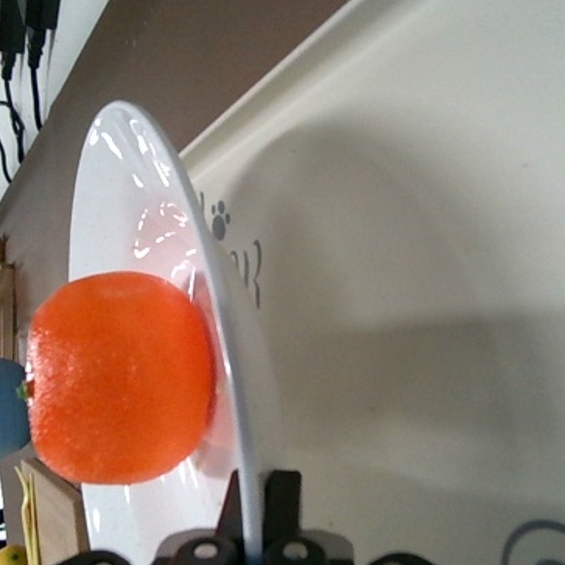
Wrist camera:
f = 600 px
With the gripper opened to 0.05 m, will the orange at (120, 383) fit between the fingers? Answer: No
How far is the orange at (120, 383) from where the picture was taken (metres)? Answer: 0.193
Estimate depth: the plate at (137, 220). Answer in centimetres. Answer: 24.3
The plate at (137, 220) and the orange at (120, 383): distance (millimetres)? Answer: 77
